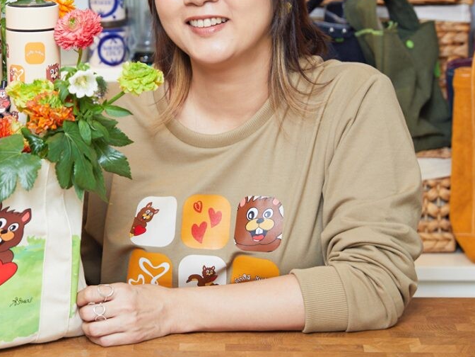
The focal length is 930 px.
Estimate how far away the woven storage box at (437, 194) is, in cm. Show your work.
Edges: (431, 150), (438, 253)
Real span ≈ 23.7 cm
Span in pixels = √((438 - 431)² + (253 - 150)²) = 103 px
Distance from the camera = focal length × real span / span in pixels = 930 × 23.7 / 103 = 214.0 cm
